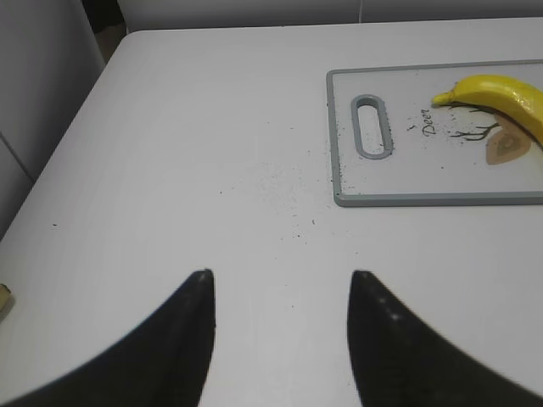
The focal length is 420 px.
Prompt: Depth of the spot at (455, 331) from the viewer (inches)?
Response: Around 13.0 inches.

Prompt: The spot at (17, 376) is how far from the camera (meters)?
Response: Looks like 0.336 meters.

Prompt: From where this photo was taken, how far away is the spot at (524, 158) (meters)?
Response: It's about 0.430 meters away.

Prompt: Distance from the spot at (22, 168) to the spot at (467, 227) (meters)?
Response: Around 0.484 meters, point to point.

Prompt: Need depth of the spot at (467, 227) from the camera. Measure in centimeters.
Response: That's 39.0 centimeters.

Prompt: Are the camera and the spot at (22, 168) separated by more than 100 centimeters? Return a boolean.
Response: false

